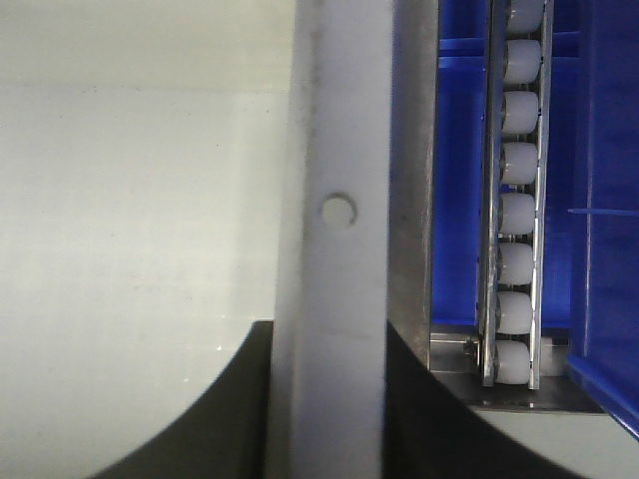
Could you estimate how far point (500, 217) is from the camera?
33.4 centimeters
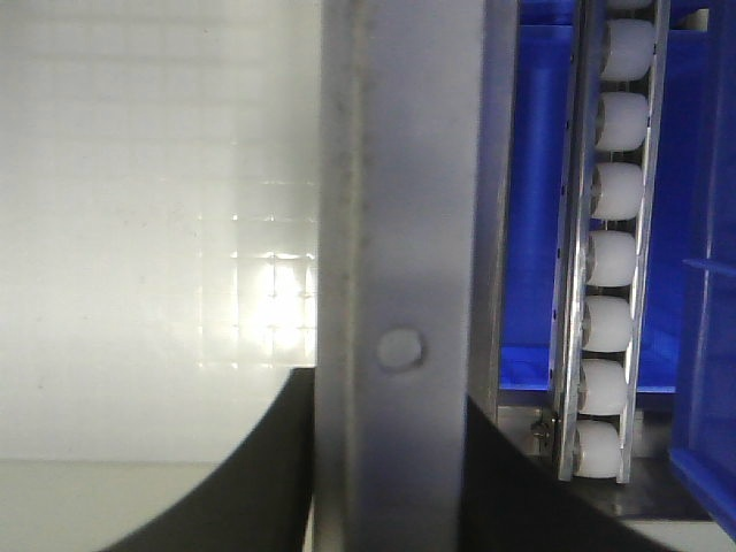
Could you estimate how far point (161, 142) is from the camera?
26.1 centimeters
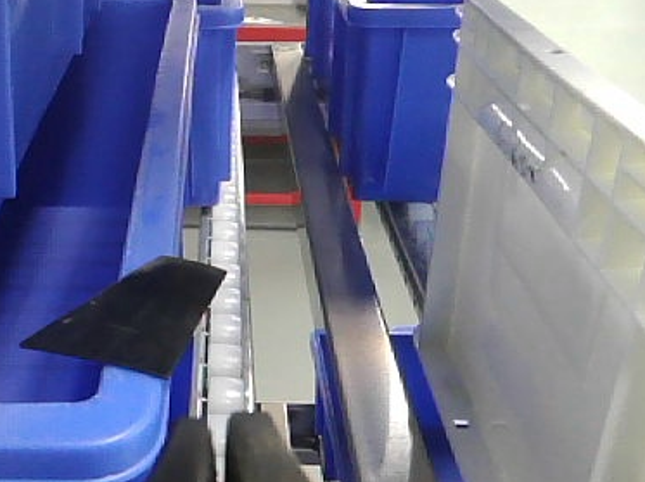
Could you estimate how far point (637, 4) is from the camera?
49.4 centimeters
